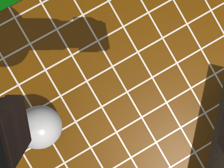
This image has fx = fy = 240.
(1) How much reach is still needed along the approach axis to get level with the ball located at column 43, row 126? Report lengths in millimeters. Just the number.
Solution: 89
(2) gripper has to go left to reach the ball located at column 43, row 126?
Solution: yep
